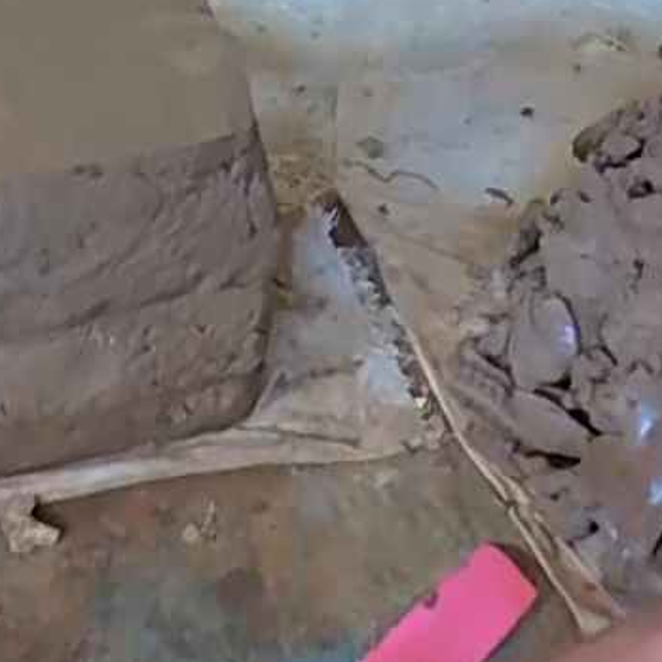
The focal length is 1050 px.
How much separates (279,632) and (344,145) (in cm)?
48.9

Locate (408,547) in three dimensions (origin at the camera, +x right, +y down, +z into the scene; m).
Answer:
(0.045, 0.125, 0.637)

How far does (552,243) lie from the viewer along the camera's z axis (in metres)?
0.688

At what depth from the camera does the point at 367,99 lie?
99.9cm

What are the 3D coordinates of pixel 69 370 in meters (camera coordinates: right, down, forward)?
(-0.145, 0.021, 0.588)

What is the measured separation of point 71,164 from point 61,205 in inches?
0.85

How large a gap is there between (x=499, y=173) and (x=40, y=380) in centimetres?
49.7

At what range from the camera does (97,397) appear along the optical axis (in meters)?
0.619

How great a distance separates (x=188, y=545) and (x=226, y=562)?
0.99 inches

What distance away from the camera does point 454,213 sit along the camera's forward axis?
869mm

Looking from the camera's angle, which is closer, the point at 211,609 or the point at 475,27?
the point at 211,609

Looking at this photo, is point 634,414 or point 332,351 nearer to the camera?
point 634,414

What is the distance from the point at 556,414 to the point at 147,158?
29.9 centimetres

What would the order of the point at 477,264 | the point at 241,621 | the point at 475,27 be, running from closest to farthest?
the point at 241,621, the point at 477,264, the point at 475,27

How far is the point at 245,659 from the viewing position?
1.916 feet

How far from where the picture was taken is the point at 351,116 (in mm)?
987

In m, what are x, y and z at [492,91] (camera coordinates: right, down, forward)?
(0.161, -0.239, 1.037)

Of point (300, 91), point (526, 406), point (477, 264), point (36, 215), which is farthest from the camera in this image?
point (300, 91)

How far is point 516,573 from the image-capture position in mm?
620

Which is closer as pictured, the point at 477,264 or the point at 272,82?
the point at 477,264

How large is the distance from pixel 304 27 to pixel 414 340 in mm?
509

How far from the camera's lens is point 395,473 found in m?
0.675

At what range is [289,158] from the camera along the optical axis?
924 mm
